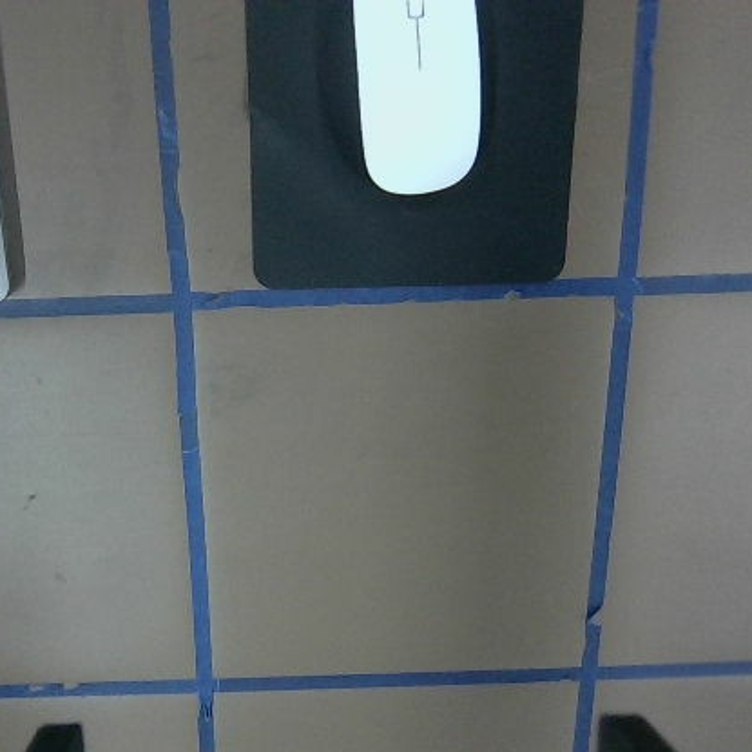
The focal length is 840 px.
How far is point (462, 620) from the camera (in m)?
0.514
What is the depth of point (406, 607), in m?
0.512
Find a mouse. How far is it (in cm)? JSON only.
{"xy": [417, 46], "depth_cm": 39.4}
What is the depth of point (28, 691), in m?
0.529
